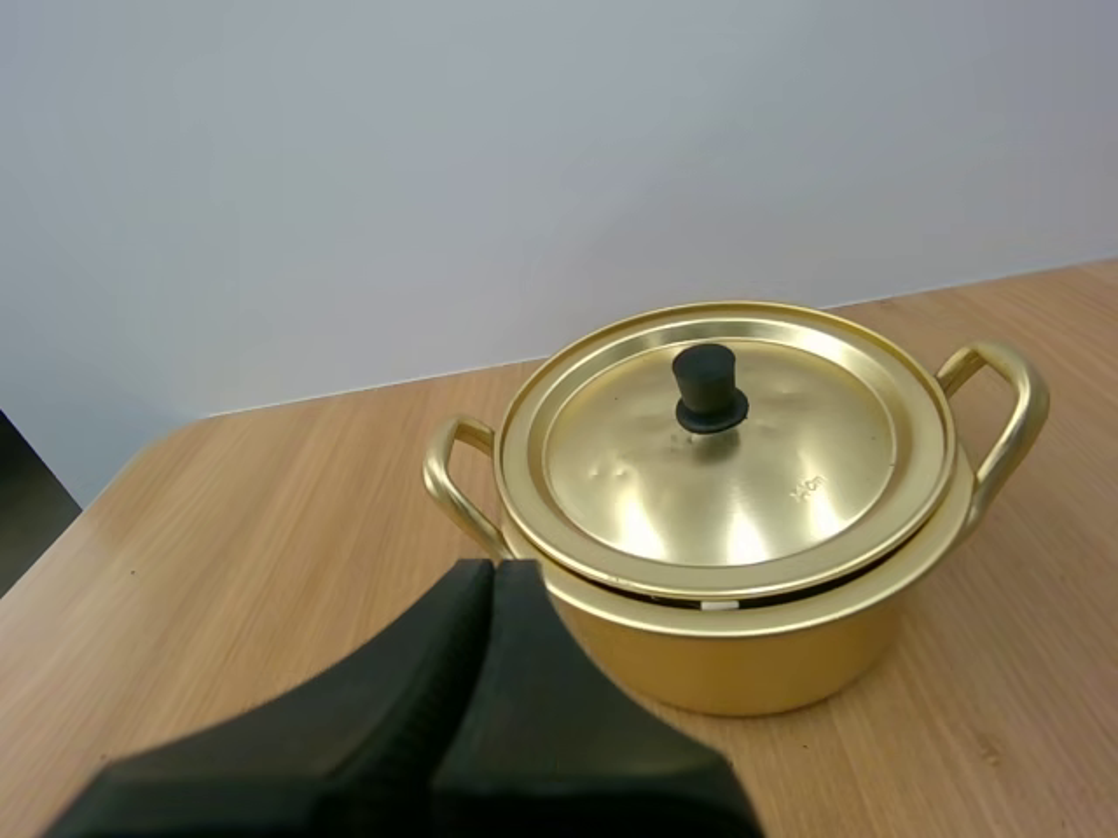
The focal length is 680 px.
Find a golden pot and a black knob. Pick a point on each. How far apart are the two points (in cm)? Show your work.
Golden pot: at (731, 479), depth ≈ 22.9 cm
Black knob: at (711, 405), depth ≈ 24.4 cm
Difference in the image plane ≈ 2.5 cm
Depth difference = 24.4 - 22.9 = 1.5 cm
Distance = sqrt(difference in the image plane^2 + depth difference^2) = sqrt(2.5^2 + 1.5^2) = 2.9 cm
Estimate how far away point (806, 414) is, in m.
0.25
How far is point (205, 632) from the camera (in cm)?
32.4
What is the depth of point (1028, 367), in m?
0.22
